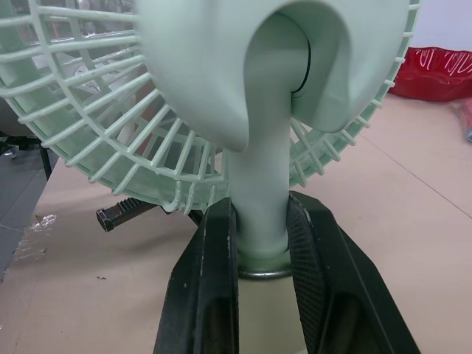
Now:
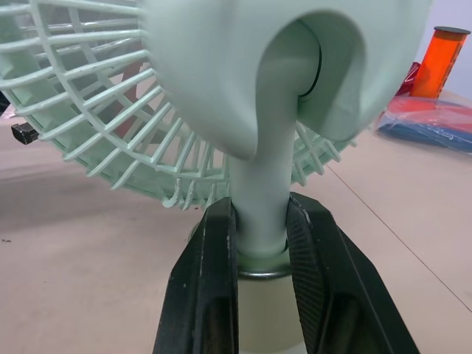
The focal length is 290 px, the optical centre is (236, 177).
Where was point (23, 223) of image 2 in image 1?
[115, 255]
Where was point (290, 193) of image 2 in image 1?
on the gripper
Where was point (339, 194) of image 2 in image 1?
[450, 215]
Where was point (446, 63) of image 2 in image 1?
out of view
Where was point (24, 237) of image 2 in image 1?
[120, 272]
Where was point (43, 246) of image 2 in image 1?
[142, 282]
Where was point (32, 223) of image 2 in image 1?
[124, 255]
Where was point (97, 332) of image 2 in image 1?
out of view
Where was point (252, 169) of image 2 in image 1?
moved
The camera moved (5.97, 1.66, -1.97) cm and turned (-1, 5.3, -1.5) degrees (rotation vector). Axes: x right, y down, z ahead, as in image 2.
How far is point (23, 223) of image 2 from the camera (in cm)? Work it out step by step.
In image 1: (115, 255)
Lens distortion: small
Without the rotation = (115, 255) rotated by (1, -5.3, 1.5) degrees = (81, 249)
Disparity in x = 81 - 23 = 58 px
Pixels from centre = 81 - 236 = -155 px
Depth = (focal length · move right - pixels from centre · move ahead) / disparity = (290 · 5.97 - (-155) · (-1.97)) / 58 = (1731.3 - 305.35) / 58 = 1425.95 / 58 = 24.6 cm
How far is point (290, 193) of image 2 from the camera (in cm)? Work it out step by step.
In image 1: it moves with the camera, so can't triangulate
Estimated depth ≈ 8.9 cm
